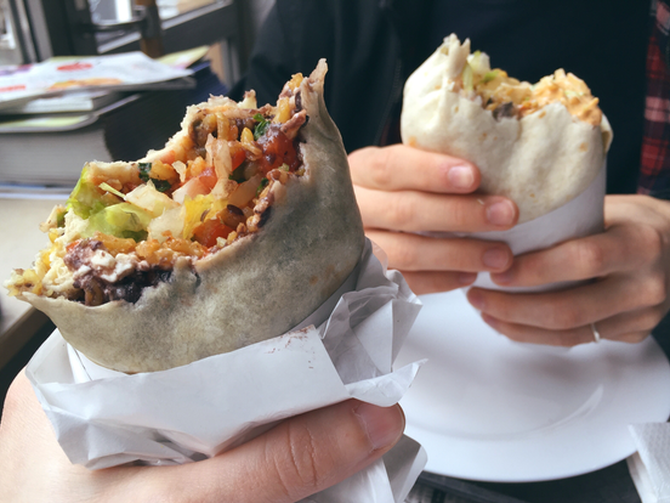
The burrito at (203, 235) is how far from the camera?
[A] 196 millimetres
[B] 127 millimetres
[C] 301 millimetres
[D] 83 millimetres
A
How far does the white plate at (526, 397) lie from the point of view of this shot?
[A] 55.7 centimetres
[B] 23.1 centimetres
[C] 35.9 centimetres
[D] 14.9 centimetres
C
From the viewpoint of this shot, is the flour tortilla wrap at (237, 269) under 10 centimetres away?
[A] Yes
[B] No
B
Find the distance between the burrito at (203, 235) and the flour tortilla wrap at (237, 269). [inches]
0.7 inches.
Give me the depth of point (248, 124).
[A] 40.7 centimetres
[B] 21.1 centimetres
B
